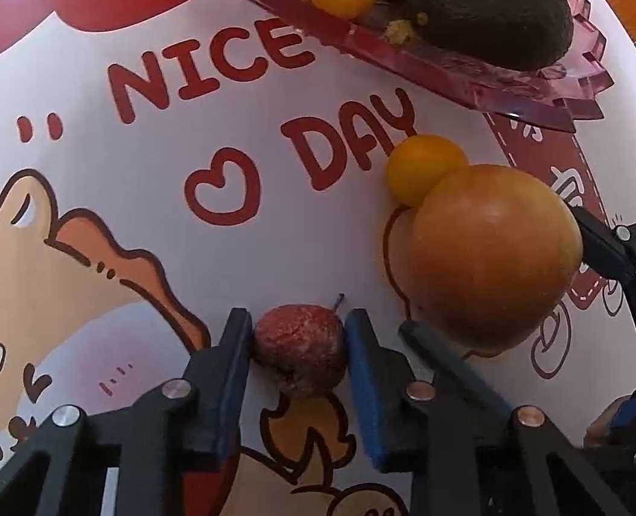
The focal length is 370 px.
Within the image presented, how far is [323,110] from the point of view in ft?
0.501

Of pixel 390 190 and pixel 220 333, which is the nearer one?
pixel 220 333

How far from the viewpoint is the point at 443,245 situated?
0.111m

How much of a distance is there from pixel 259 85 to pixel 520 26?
0.384ft

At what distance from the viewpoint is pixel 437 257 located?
0.112 m

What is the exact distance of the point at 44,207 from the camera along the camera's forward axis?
11.1cm

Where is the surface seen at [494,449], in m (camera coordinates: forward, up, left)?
(0.069, -0.044, -0.040)

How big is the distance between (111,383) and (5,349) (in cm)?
4.5

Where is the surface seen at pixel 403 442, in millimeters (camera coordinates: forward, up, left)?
(71, -40, -19)

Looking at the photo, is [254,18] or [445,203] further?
[254,18]

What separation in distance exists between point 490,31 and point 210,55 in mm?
122

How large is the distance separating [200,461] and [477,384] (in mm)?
82

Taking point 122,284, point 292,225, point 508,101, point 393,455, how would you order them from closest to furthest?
point 393,455 → point 508,101 → point 122,284 → point 292,225

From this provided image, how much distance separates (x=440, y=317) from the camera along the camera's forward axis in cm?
12.1

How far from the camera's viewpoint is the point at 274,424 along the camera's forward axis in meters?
0.129

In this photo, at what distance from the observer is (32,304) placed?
10.6 centimetres

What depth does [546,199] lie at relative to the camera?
0.100 m
